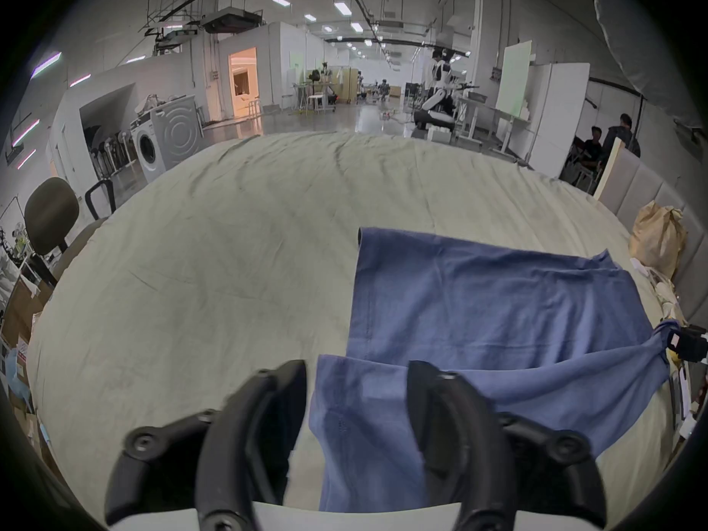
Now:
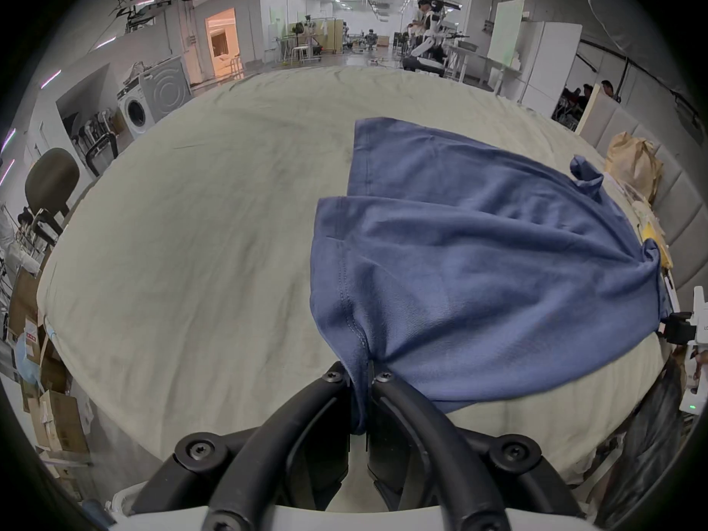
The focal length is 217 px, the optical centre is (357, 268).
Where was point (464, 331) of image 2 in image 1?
out of view
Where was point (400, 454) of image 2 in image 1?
on the gripper
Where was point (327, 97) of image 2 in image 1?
[314, 213]
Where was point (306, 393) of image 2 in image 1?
on the gripper
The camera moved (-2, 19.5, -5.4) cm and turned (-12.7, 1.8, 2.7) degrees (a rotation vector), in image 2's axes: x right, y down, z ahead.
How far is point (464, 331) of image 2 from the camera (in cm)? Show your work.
Match in image 1: out of view, so can't triangulate
Depth: about 13.0 cm
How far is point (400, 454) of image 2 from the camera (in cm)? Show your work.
Match in image 1: it moves with the camera, so can't triangulate
Depth: about 6.0 cm
